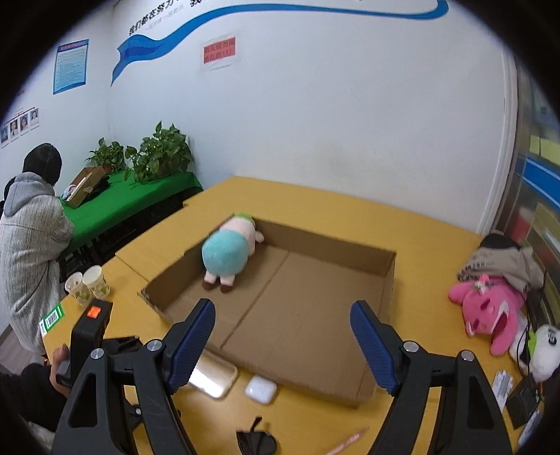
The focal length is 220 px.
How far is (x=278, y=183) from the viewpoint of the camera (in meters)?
1.059

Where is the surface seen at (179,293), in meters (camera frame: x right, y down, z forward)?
(-0.234, 0.150, 0.443)

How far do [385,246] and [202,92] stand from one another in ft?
3.844

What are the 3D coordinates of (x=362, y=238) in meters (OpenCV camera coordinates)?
(0.257, 0.033, 0.644)

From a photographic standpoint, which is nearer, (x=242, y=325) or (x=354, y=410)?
(x=354, y=410)

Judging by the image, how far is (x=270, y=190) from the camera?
97.0cm

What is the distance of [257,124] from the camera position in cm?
96.3

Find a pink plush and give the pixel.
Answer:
(489, 308)

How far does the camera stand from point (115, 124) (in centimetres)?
146.4

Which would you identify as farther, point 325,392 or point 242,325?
point 242,325

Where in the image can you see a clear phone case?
(214,377)

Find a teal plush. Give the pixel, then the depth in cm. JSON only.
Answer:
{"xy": [224, 255], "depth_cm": 43.3}

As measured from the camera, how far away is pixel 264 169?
1.070 m

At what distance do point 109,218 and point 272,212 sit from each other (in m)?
0.820

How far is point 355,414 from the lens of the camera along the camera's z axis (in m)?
0.226

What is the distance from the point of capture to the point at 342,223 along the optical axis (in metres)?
0.728

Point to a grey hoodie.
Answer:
(30, 238)

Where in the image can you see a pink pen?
[346, 444]

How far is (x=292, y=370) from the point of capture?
30.3 centimetres

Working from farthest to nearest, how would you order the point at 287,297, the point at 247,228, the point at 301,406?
the point at 247,228 → the point at 287,297 → the point at 301,406

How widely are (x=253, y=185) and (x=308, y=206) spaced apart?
1.098 ft

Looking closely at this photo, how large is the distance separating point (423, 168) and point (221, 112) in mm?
1007

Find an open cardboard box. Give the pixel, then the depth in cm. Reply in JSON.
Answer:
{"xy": [390, 280], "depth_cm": 39.1}
